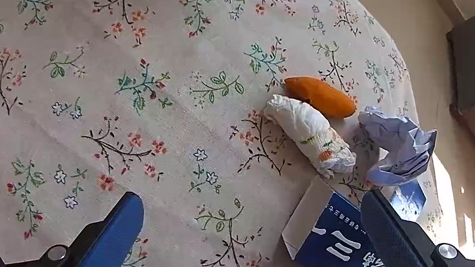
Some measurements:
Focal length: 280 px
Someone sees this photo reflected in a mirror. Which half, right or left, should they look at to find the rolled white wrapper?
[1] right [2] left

2

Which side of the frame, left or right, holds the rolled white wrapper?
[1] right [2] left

1

